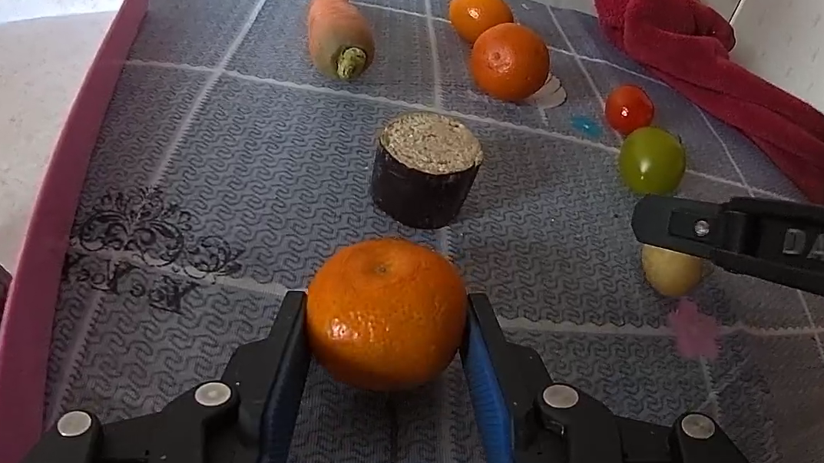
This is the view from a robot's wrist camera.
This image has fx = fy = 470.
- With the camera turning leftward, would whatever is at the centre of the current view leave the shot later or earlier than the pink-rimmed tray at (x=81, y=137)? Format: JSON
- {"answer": "earlier"}
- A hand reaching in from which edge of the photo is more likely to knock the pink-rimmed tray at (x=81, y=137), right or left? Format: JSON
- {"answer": "left"}
